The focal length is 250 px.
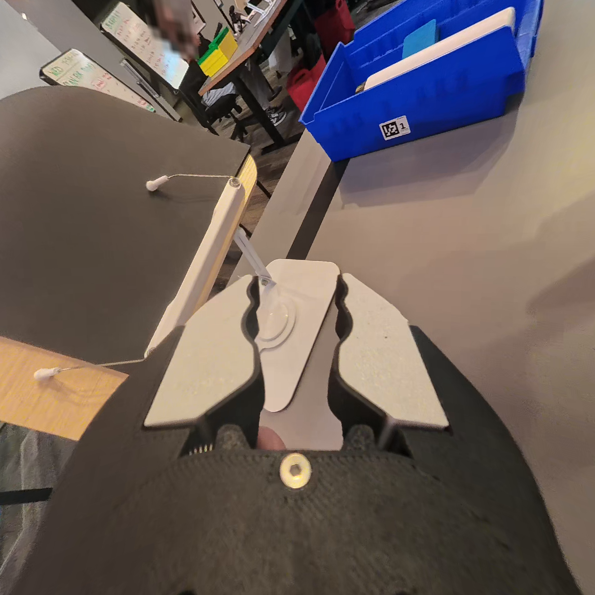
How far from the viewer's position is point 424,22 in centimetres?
40.6

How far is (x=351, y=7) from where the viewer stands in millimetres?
2963

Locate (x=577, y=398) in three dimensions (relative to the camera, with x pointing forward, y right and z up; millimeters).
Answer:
(184, 207, -74)

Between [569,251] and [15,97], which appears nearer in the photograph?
[569,251]

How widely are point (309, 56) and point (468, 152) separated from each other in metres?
2.60

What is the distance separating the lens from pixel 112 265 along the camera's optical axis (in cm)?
23.7

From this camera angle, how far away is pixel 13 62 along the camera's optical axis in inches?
111.24

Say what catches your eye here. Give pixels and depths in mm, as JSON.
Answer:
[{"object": "blue bin", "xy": [418, 96], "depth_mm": 331}, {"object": "white plate", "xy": [302, 322], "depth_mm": 359}, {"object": "white cylinder", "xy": [434, 48], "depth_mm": 346}]

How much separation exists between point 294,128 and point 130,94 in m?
1.72

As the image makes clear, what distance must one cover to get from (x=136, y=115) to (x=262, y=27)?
85.86 inches

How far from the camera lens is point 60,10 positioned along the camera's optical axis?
15.584ft

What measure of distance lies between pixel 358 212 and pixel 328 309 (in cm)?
16.7

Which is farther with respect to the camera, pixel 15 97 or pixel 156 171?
pixel 15 97

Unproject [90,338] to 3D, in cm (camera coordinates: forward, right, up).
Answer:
(21.5, -17.8, -3.5)

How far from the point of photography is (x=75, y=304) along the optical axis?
0.22 meters

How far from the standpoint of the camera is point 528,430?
0.19 metres

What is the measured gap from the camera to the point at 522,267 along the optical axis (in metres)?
0.24

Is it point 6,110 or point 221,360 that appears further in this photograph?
point 6,110
